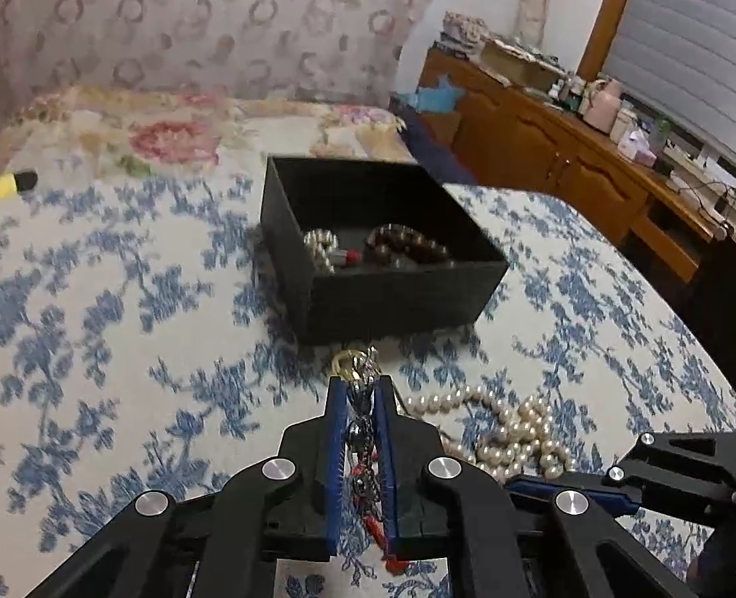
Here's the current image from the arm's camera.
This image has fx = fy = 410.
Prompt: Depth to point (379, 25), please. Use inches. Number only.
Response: 70.9

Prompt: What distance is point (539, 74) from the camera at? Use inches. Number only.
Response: 61.0

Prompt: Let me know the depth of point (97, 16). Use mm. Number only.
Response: 1232

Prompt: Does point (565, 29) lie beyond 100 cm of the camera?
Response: Yes

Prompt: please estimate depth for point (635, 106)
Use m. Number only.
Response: 1.464

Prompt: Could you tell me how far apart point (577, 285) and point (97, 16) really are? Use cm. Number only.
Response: 211.1

